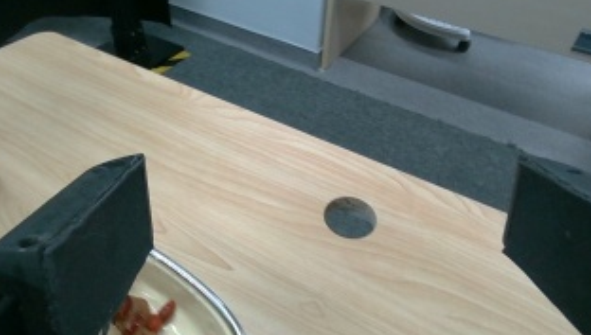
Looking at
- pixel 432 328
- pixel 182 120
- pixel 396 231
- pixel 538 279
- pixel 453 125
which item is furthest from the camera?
pixel 453 125

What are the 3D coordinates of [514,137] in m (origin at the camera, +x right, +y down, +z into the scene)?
(0.754, -0.106, 1.414)

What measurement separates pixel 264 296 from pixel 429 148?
3.706 feet

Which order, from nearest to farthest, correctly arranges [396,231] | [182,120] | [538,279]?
1. [538,279]
2. [396,231]
3. [182,120]

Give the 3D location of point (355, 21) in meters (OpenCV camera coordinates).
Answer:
(0.256, -0.627, 1.735)

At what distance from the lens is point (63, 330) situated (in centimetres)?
6.2

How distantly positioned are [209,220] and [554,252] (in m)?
0.329

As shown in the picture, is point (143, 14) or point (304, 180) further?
point (143, 14)

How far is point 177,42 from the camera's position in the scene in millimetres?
1758

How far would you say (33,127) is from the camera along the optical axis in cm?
45.8

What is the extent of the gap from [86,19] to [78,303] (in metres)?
2.018

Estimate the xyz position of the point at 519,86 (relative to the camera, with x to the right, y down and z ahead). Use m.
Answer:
(0.904, -0.329, 1.640)

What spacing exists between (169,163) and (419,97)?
1302mm

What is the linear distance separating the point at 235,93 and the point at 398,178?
1.176 meters

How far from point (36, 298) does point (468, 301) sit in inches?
13.51

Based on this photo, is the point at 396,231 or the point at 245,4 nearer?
the point at 396,231

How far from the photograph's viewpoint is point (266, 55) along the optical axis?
171.6 cm

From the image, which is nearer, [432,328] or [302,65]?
[432,328]

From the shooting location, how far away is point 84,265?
0.067m

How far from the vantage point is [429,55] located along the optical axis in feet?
5.826

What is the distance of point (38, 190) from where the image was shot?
39.5cm

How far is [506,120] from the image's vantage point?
1479mm

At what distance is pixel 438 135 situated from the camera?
1.403 m
